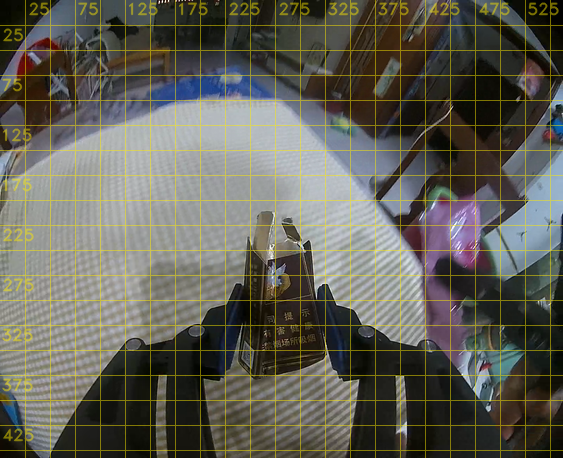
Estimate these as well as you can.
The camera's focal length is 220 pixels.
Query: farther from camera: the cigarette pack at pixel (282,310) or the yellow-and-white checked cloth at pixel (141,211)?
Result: The yellow-and-white checked cloth
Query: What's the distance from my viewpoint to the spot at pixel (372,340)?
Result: 70 mm
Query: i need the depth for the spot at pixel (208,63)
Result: 2217 mm
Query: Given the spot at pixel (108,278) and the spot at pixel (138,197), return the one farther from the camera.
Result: The spot at pixel (138,197)
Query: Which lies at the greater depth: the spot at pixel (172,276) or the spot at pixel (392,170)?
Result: The spot at pixel (392,170)
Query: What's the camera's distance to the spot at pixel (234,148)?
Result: 299 mm
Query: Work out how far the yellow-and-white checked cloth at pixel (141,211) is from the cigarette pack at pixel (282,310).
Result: 205 mm
